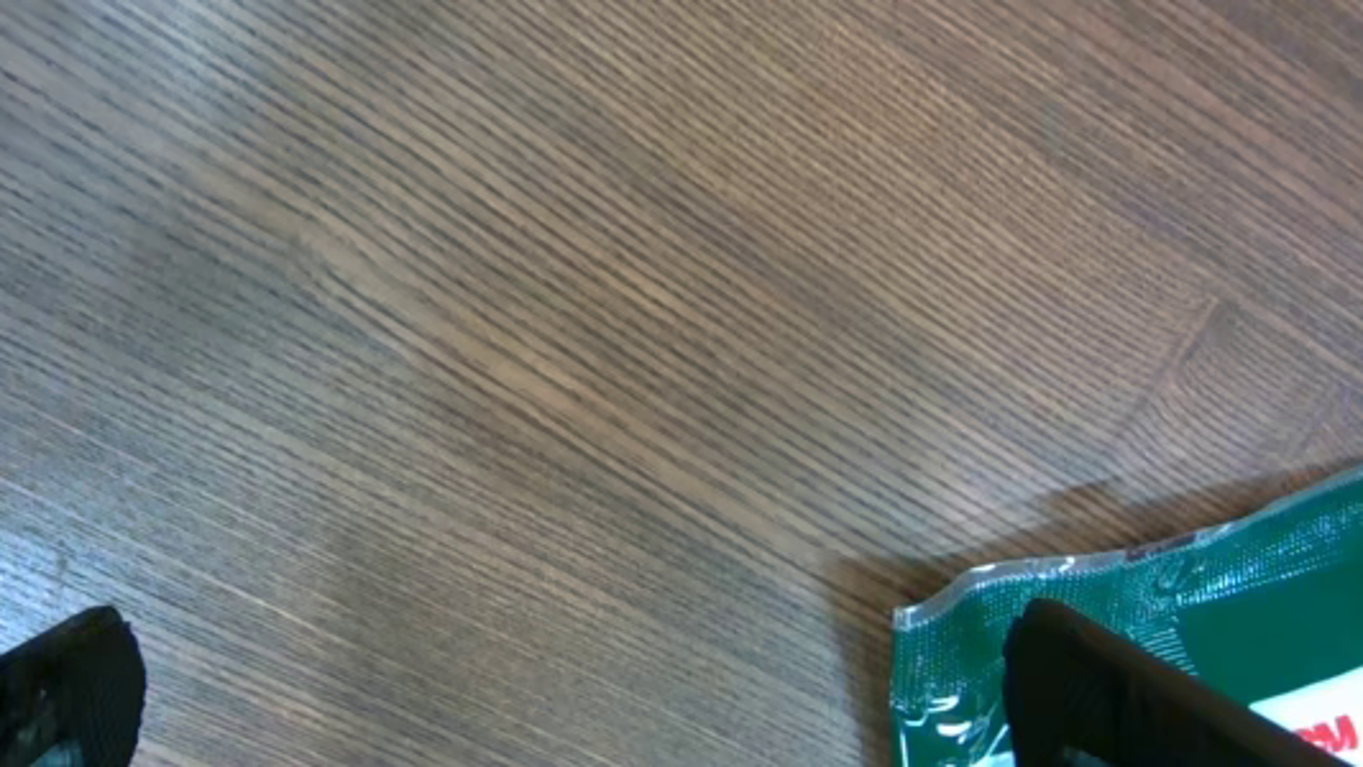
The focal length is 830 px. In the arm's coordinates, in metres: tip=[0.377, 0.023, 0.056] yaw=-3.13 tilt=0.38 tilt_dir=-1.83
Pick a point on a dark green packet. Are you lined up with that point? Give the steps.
Dark green packet: at (1246, 599)
Spot straight below the gripper: (533, 496)
Gap right in the picture: about 0.151 m
Gap up in the picture: about -0.023 m
Picture right, in the arm's axes = (cos(yaw), sin(yaw)) = (cos(-3.13), sin(-3.13)) = (-1.000, -0.012)
Picture up, in the arm's axes = (-sin(yaw), cos(yaw)) = (0.012, -1.000)
Move = gap right * picture right + gap up * picture up = 0.151 * (-1.000, -0.012) + (-0.023) * (0.012, -1.000) = (-0.151, 0.021) m
Target = tip + move = (0.377, 0.023) + (-0.151, 0.021) = (0.226, 0.044) m
Distance to move = sqrt((-0.151)^2 + 0.021^2) = 0.152 m
Lined up (within 0.02 m)? 0.152 >= 0.02, so no
